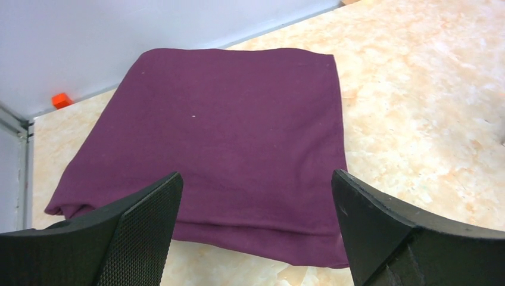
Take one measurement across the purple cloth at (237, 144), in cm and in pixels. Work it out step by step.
Actual size ≈ 36.0 cm
Opposite edges: (100, 116), (345, 167)
Size in pixels = sqrt((345 - 100)^2 + (167 - 116)^2) = 250 px
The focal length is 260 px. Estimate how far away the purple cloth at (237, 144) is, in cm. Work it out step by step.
Depth = focal length * actual size / size in pixels = 260 * 36.0 / 250 = 37.4 cm
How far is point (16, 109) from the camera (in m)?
0.508
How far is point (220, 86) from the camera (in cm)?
41.8
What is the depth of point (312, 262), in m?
0.267
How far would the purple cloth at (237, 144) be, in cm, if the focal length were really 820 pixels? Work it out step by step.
Depth = focal length * actual size / size in pixels = 820 * 36.0 / 250 = 118.1 cm
